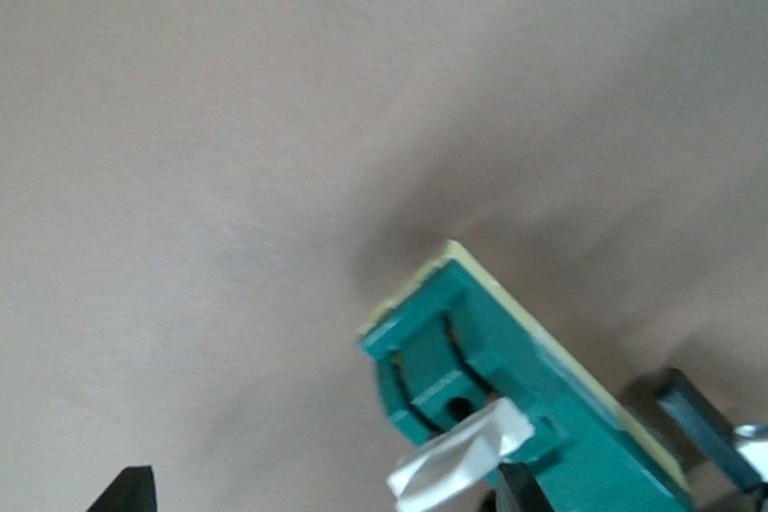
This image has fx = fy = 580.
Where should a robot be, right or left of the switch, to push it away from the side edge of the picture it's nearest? Right
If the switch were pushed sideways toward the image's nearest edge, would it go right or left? Right
